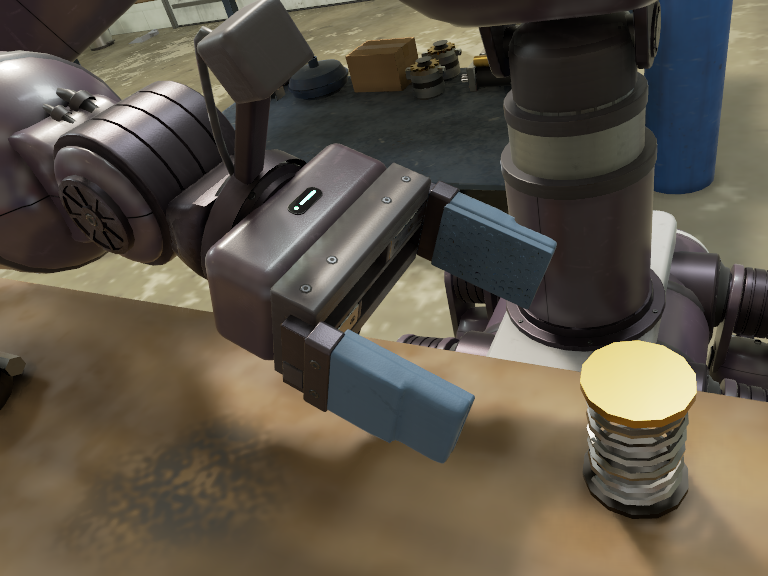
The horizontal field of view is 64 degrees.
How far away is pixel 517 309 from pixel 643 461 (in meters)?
0.57

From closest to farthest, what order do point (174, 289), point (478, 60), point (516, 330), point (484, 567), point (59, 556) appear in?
point (484, 567), point (59, 556), point (516, 330), point (174, 289), point (478, 60)

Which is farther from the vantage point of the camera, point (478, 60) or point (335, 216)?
point (478, 60)

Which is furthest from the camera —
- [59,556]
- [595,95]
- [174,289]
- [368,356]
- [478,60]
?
[478,60]

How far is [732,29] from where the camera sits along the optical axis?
2884 mm

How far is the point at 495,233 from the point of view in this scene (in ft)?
0.88

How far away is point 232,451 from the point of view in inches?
12.64

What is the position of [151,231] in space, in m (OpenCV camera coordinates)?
(-0.102, -0.025, 0.266)

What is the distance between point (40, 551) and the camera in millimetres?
299

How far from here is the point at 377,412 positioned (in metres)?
0.22

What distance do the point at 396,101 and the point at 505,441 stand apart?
2521mm

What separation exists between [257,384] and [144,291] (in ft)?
6.74

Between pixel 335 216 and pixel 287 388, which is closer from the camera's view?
pixel 335 216

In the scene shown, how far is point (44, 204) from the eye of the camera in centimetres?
30.8

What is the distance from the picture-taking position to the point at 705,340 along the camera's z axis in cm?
80.8

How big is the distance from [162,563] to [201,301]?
1904mm

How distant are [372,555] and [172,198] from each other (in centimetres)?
17.5

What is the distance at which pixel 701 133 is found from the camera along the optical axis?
5.977ft

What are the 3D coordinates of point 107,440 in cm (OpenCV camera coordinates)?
(-15.9, 8.8, 35.1)

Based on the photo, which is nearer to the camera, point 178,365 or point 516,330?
point 178,365

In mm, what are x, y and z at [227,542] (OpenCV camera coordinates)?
(-72, 117, 279)

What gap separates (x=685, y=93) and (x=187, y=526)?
1.87 metres

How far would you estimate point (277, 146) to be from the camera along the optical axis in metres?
2.56
